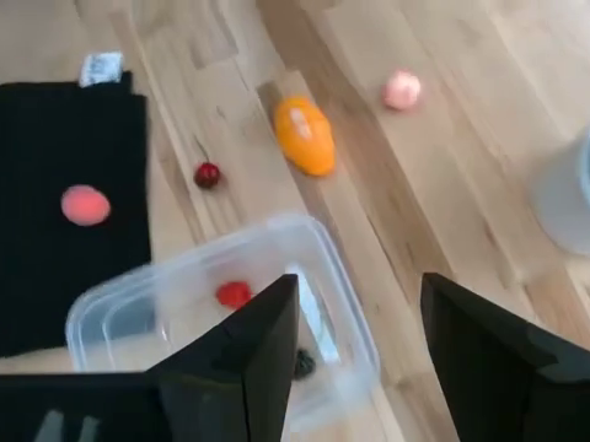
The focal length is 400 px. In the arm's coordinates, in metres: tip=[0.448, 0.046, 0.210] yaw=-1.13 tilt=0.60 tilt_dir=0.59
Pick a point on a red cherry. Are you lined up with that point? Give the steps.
Red cherry: pixel (234, 294)
Where the gripper would land if lowered vertically: (367, 309)
Offset right in the image ≈ -0.101 m
Offset up in the image ≈ 0.011 m
Image right, in the arm's axes = (cos(yaw), sin(yaw)) = (cos(-1.13), sin(-1.13)) = (0.427, -0.904)
Image up, in the arm's axes = (-sin(yaw), cos(yaw)) = (0.904, 0.427)
Move = offset right × image right + offset up × image up = -0.101 × (0.427, -0.904) + 0.011 × (0.904, 0.427) = (-0.033, 0.096) m
Target = tip + move = (0.448, 0.046) + (-0.033, 0.096) = (0.415, 0.142) m
Length of the move = √((-0.033)² + 0.096²) = 0.102 m
Lined up (within 0.02 m)? 0.102 ≥ 0.02, so no
